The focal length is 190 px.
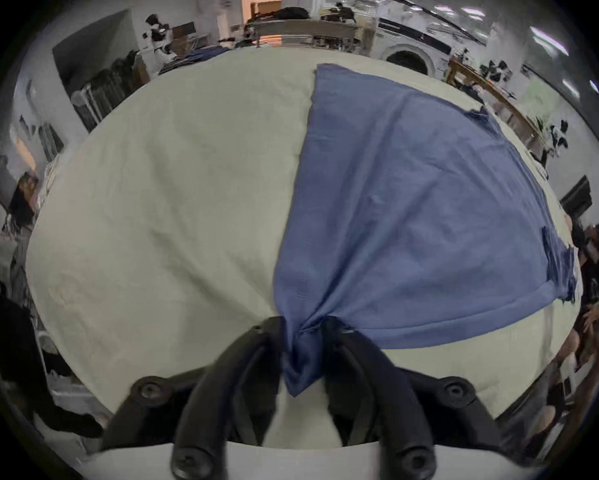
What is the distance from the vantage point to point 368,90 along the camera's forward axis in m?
0.23

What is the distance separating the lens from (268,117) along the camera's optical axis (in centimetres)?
19.4

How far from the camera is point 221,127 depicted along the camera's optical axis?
18.5cm

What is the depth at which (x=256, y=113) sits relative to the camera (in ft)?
0.64

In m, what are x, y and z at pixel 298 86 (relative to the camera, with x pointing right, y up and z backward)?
(-0.001, 0.250, -0.235)

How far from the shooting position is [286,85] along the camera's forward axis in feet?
0.78

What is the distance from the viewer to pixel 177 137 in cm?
18.1

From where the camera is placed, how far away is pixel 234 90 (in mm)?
233

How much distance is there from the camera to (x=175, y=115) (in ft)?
0.67

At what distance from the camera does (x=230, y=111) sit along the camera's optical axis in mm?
197
